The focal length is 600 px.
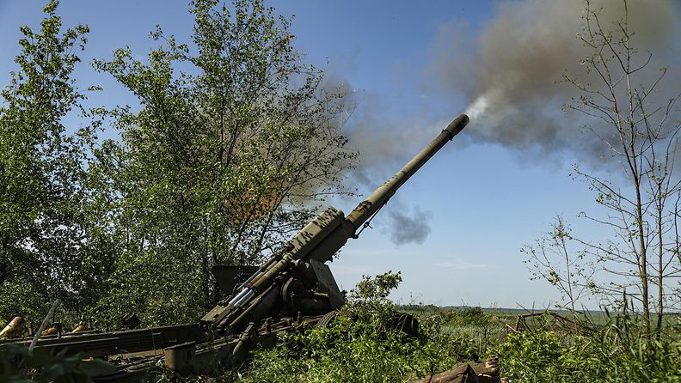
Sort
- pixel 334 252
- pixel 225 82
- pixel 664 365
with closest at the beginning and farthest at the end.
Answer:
1. pixel 664 365
2. pixel 334 252
3. pixel 225 82

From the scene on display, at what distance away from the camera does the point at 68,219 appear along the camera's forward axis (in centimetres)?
1848

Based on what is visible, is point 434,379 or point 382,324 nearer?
point 434,379

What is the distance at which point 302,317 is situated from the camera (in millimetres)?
9492

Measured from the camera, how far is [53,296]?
61.0ft

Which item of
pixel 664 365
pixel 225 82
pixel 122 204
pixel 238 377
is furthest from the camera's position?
pixel 225 82

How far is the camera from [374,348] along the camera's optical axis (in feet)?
19.4

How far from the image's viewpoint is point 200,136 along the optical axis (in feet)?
56.9

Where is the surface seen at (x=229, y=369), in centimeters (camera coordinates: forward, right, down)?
(723, -135, 216)

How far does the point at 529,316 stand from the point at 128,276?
10700 millimetres

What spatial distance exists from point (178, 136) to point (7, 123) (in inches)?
190

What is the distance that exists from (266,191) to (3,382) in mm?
14927

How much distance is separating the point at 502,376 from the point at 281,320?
4915 millimetres

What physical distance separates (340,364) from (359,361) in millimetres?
186

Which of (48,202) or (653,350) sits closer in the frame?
(653,350)

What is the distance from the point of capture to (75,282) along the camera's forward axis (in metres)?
18.6

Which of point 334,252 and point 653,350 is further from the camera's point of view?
point 334,252

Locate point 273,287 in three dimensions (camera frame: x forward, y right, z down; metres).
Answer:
(10.24, -1.14, 1.64)

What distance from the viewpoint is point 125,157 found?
17.7 meters

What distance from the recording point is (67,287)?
61.8ft

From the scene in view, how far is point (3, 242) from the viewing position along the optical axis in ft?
55.6

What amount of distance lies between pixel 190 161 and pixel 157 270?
3836 millimetres

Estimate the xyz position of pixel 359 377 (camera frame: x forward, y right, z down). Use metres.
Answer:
(5.41, 0.17, 1.68)
